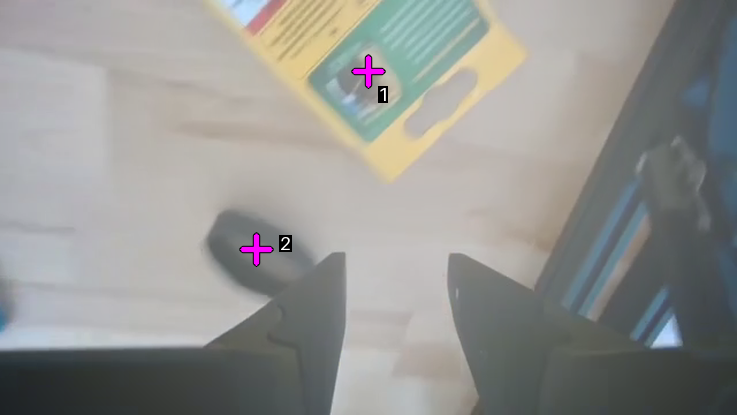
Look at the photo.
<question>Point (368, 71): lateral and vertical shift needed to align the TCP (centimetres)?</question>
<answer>1.0 to the left, 5.4 up</answer>
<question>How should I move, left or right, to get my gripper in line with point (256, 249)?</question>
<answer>left</answer>
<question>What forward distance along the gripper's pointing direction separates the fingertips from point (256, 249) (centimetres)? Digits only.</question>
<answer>4.6</answer>
